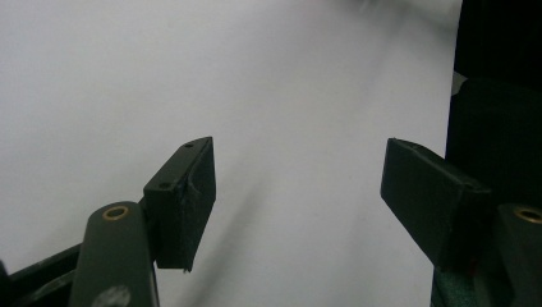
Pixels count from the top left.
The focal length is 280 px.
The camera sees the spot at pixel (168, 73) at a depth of 20.1 cm.
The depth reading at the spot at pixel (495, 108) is 24.6 cm.
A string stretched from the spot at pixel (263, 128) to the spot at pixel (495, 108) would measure 21.3 cm.
